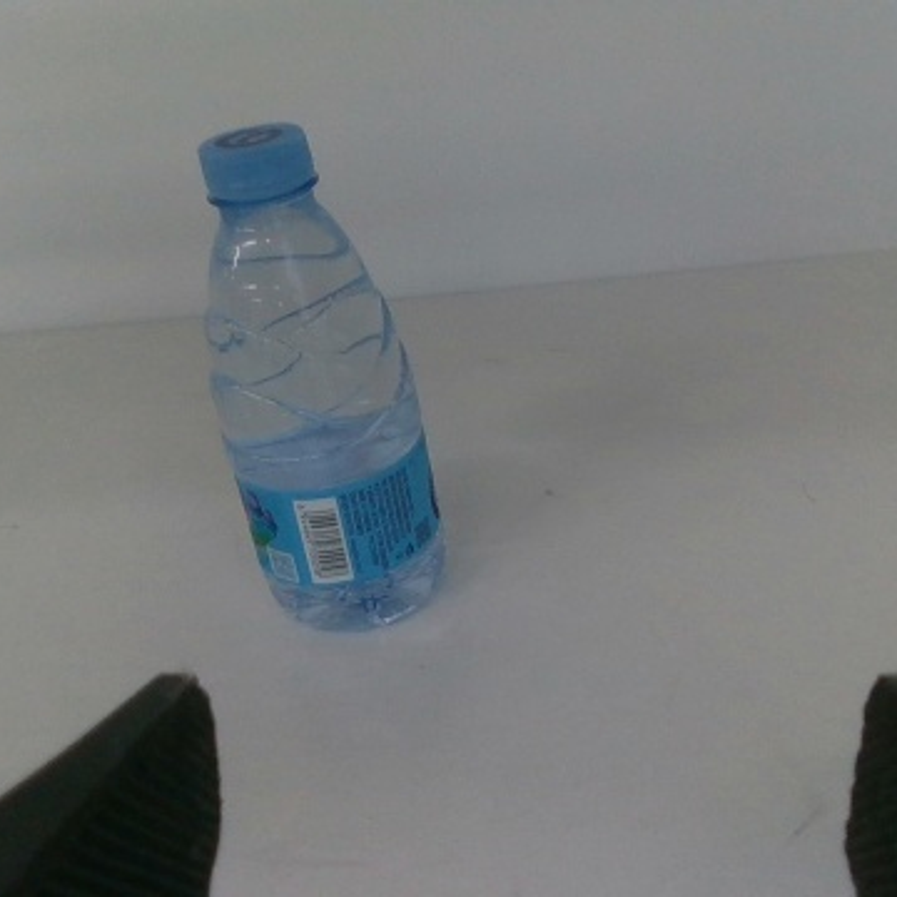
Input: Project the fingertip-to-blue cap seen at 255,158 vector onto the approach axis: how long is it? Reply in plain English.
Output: Along the tool axis, the blue cap seen at 255,158 sits beyond the tool tip by 22.2 cm.
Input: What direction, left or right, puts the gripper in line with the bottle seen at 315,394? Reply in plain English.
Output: The lateral correction needed for the bottle seen at 315,394 is to the left.
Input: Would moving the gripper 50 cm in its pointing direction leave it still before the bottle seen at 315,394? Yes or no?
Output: No.
